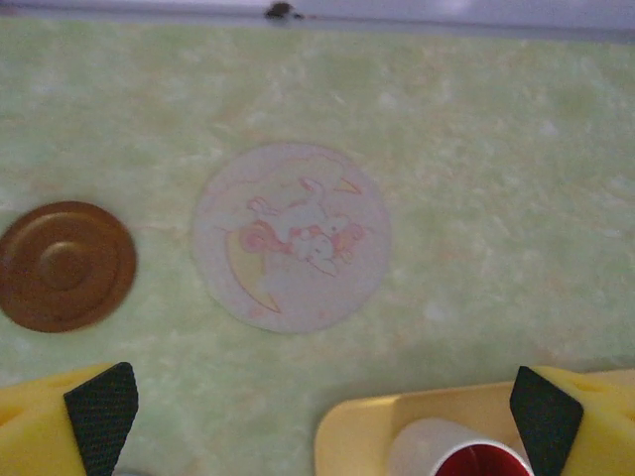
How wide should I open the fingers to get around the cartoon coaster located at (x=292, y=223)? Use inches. Somewhere near 7.0 in.
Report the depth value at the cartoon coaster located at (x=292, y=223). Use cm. Looks like 35.8 cm.
